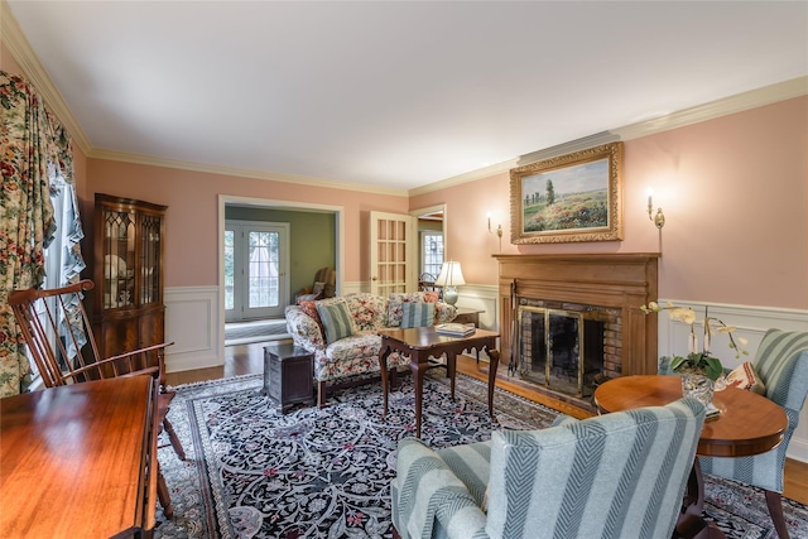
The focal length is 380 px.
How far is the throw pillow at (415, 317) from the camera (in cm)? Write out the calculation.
Edge pixels: (401, 315), (435, 315)
Physical size ≈ 36.8 cm
Apparent size = 435 − 401 = 34 px
Depth = focal length × physical size ÷ apparent size = 380 × 36.8 ÷ 34 = 411.3 cm
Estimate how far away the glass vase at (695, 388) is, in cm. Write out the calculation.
Edge pixels: (702, 374), (702, 403)
Physical size ≈ 12.3 cm
Apparent size = 403 − 374 = 29 px
Depth = focal length × physical size ÷ apparent size = 380 × 12.3 ÷ 29 = 161.2 cm
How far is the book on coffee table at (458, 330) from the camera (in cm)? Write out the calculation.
Edge pixels: (434, 328), (475, 331)
Physical size ≈ 34.2 cm
Apparent size = √((475 − 434)² + (331 − 328)²) = 41 px
Depth = focal length × physical size ÷ apparent size = 380 × 34.2 ÷ 41 = 317.0 cm
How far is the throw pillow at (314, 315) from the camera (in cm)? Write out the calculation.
Edge pixels: (298, 301), (324, 335)
Physical size ≈ 41.4 cm
Apparent size = √((324 − 298)² + (335 − 301)²) = 43 px
Depth = focal length × physical size ÷ apparent size = 380 × 41.4 ÷ 43 = 365.9 cm
